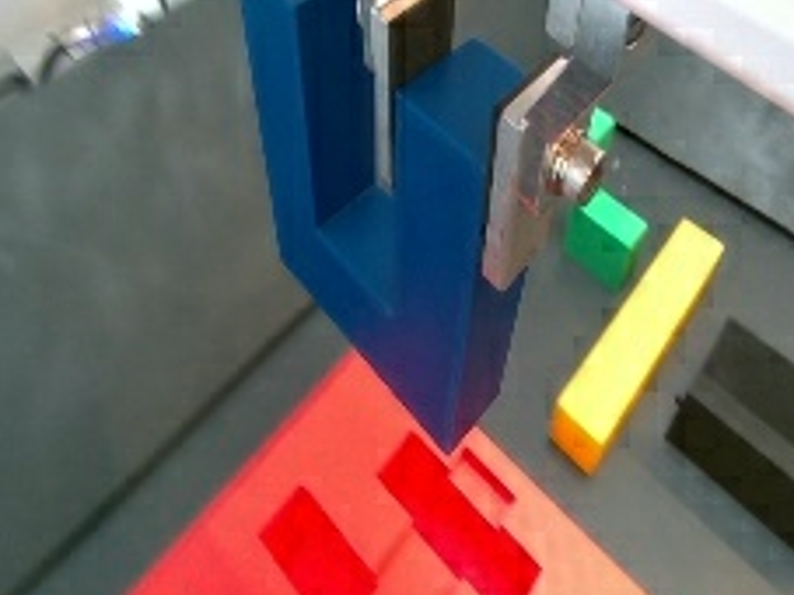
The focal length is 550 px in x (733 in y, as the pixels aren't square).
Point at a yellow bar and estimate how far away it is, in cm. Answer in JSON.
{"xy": [589, 411], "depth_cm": 38.8}
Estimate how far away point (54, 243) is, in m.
0.37
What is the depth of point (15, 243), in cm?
35.8
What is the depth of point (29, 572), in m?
0.36
